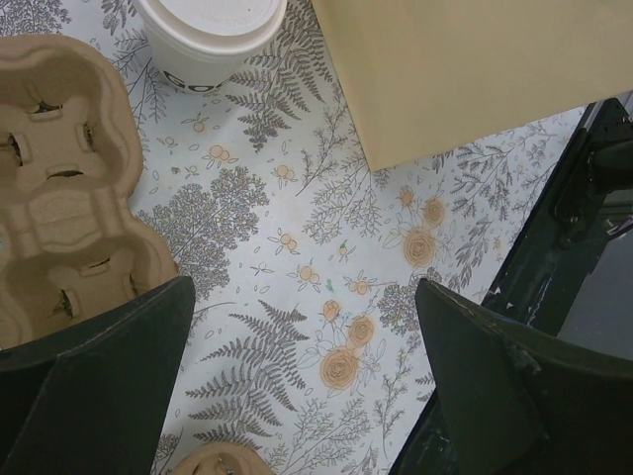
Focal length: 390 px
Q1. What direction, left or right, puts the gripper in line with the brown pulp cup carrier at (77, 256)? Use a full sentence.
A1. To line up with the brown pulp cup carrier at (77, 256), the gripper must shift left.

Q2. By how much should the gripper move forward to bring its tips level with the brown pulp cup carrier at (77, 256) (centimetres)? Use a full sentence.
A2. Moving straight along its axis, the tool tip reaches the level of the brown pulp cup carrier at (77, 256) after 6.7 cm.

